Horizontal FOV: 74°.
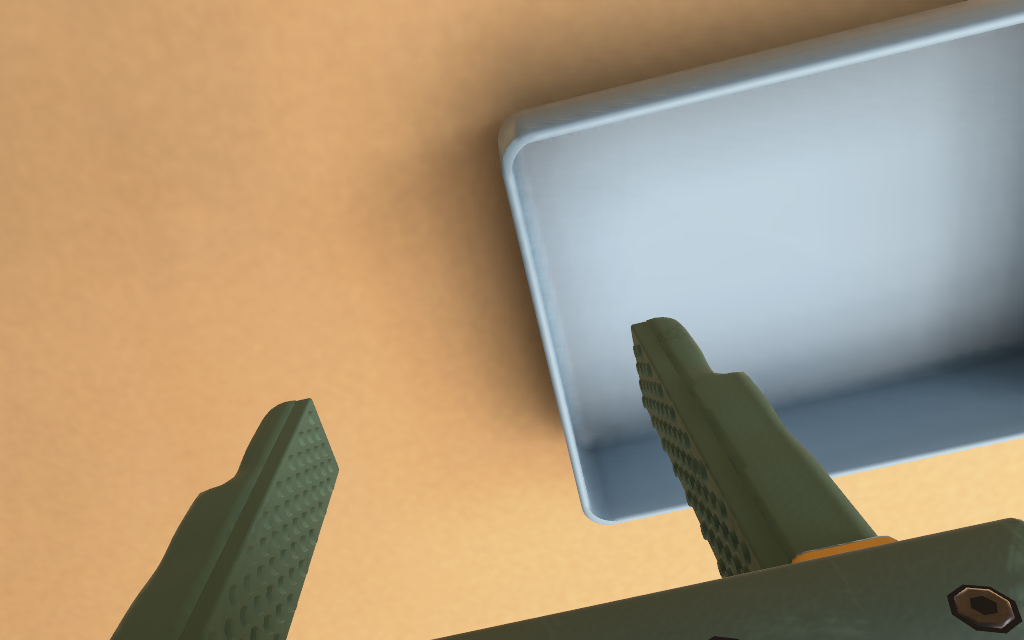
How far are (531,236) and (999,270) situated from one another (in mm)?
179

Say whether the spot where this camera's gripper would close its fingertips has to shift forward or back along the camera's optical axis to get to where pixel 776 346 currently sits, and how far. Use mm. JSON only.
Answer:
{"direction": "forward", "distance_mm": 116}

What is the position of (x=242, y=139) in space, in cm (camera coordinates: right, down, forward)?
(-9.3, -6.2, 23.4)

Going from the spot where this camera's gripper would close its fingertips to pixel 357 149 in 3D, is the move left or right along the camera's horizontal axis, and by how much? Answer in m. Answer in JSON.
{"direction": "left", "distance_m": 0.047}

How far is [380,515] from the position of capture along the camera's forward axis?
0.30 meters

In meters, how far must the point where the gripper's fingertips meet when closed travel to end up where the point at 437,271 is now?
0.11

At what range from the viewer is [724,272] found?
254 mm

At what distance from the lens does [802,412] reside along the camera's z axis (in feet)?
0.88

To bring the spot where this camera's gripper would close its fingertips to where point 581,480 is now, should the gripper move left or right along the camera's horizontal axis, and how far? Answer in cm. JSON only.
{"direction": "right", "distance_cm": 3.1}

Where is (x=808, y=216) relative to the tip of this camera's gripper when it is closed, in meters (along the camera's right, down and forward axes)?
(0.115, -0.055, 0.095)

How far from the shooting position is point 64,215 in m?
0.24

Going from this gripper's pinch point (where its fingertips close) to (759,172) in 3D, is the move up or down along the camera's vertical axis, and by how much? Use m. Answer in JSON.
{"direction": "up", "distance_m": 0.069}

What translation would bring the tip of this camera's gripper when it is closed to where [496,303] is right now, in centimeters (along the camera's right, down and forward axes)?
(0.1, -2.4, 11.2)

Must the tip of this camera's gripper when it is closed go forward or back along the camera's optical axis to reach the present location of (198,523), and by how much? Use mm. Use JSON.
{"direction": "back", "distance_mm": 39}

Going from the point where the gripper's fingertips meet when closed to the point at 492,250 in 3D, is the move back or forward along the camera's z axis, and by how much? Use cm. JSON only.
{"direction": "forward", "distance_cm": 10.3}

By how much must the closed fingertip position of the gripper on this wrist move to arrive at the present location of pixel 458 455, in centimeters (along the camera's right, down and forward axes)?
(-1.6, 4.1, 14.0)

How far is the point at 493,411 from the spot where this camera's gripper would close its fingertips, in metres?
0.13

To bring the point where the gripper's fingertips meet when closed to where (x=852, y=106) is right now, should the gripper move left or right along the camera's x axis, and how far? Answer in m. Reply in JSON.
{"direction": "right", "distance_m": 0.123}

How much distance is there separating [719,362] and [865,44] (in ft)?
0.41
